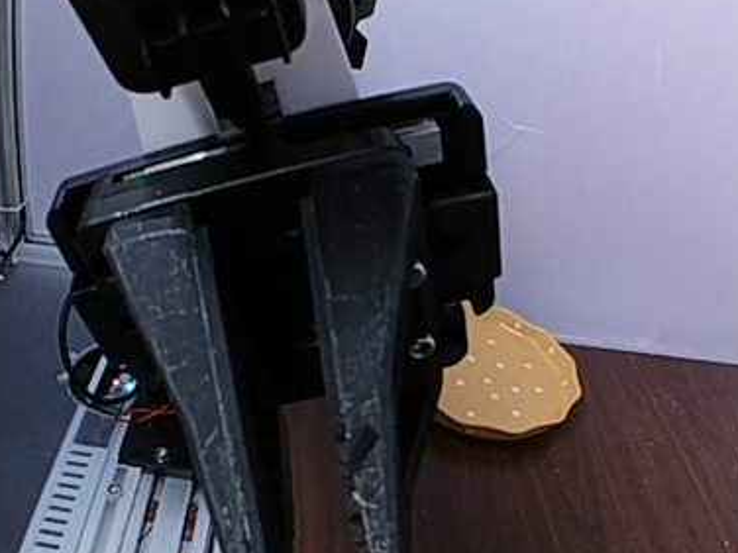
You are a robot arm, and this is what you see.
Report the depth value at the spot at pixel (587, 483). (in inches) 21 inches
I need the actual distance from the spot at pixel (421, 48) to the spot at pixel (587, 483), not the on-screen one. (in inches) 17 inches
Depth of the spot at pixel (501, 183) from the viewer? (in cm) 69 centimetres
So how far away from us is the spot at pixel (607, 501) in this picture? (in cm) 52 centimetres
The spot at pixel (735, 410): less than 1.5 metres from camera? yes
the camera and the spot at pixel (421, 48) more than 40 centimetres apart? yes
